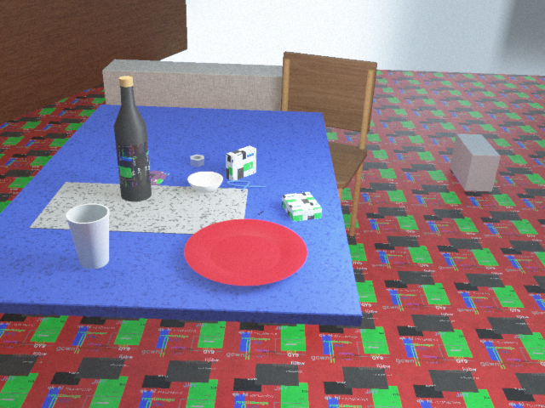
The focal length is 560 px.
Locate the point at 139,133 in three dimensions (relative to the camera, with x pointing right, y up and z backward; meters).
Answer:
(-0.313, 0.165, -1.313)

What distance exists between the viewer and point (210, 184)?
1477mm

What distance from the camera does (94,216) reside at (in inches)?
45.08

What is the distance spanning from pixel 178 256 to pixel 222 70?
169.8cm

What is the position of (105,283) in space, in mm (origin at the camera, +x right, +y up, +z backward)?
(-326, -155, -1089)

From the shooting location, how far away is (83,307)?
1031 mm

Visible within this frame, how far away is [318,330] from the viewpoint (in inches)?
83.63

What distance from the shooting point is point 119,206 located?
53.54 inches

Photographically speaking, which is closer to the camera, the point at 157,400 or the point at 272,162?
the point at 272,162

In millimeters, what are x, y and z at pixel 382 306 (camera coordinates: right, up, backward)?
(447, -416, -2265)

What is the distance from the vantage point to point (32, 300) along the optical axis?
1.036m

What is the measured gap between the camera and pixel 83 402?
178.1cm

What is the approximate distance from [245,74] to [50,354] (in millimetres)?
1494

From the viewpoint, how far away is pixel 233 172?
4.916 feet

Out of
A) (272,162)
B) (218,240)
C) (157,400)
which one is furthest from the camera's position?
(157,400)

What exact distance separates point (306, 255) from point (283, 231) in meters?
0.108

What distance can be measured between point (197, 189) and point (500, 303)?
150.5 cm

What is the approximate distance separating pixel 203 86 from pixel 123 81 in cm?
144.4

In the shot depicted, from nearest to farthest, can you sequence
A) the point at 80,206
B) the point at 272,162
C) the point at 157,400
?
the point at 80,206
the point at 272,162
the point at 157,400

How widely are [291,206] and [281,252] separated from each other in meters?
0.172

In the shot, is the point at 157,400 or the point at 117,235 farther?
the point at 157,400

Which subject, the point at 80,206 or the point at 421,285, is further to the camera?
the point at 421,285

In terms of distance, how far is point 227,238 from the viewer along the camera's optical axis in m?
1.240
